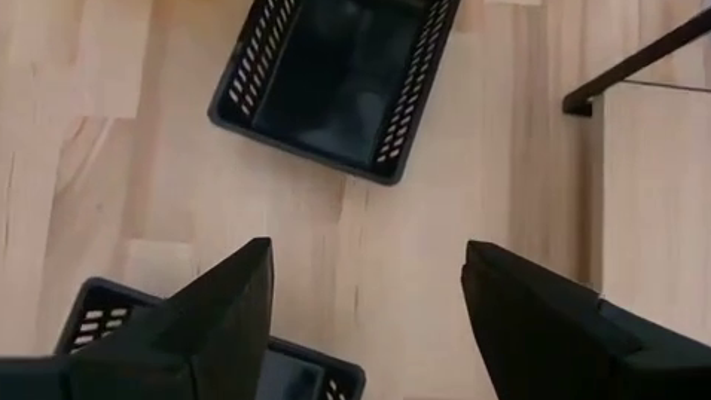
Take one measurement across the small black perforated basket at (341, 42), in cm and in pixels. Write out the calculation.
Real size ≈ 11.2 cm
Opposite edges: (253, 4), (437, 70)
Apparent size = √((437 - 253)² + (70 - 4)²) = 195 px
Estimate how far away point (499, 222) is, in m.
0.316
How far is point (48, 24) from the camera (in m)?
0.326
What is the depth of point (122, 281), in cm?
29.9
